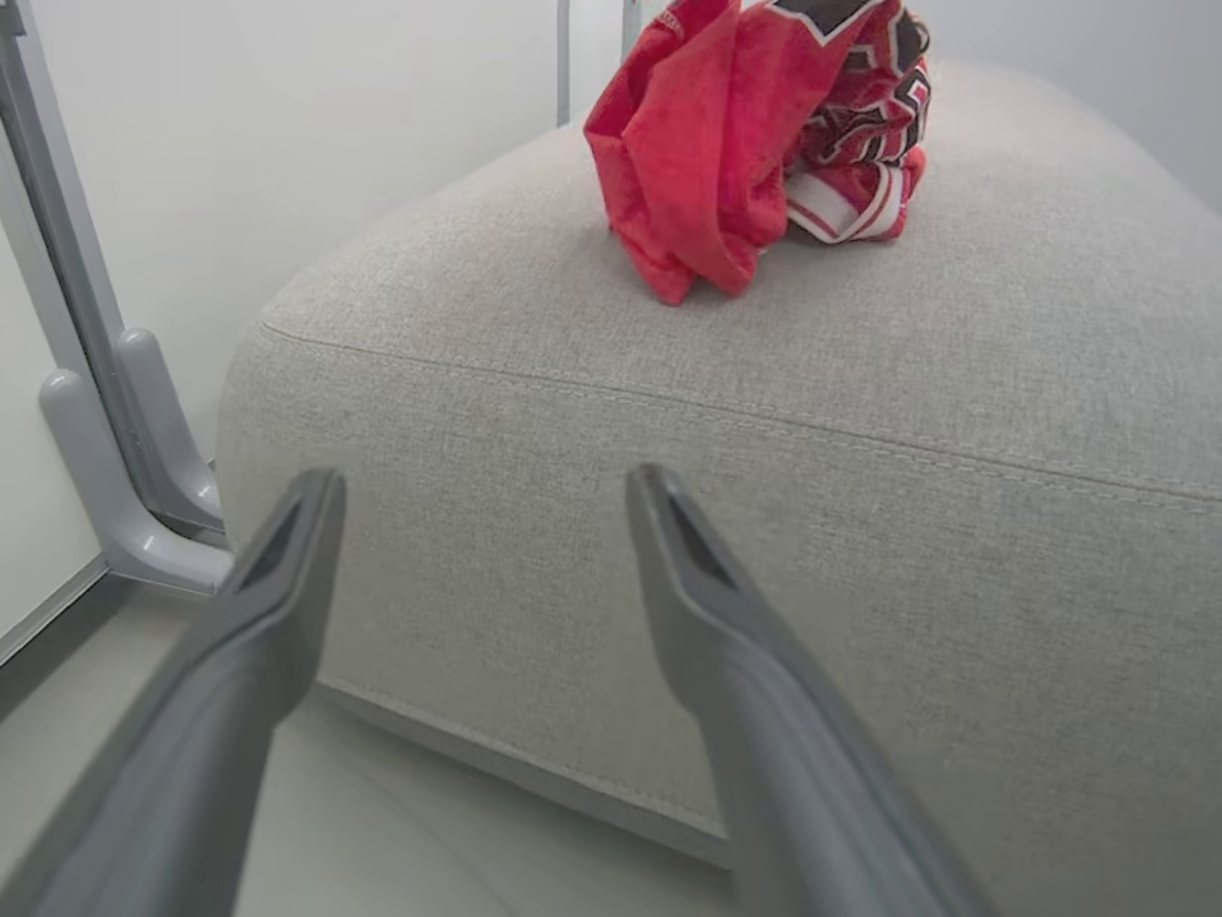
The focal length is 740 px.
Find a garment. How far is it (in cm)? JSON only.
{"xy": [758, 113], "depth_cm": 29.2}
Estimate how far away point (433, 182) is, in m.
1.062
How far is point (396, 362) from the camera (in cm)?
35.5
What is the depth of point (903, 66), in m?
0.305
